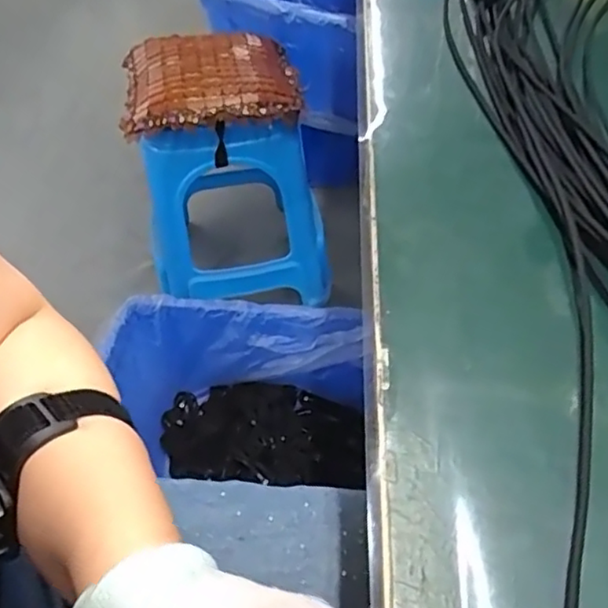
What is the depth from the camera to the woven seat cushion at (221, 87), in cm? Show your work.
Edges: (120, 119), (301, 92)
Actual size across the view ≈ 31.6 cm
Size in pixels = sqrt((301 - 120)^2 + (119 - 92)^2) = 183 px
Focal length ≈ 620 px
Distance from the camera = focal length * actual size / size in pixels = 620 * 31.6 / 183 = 107.1 cm
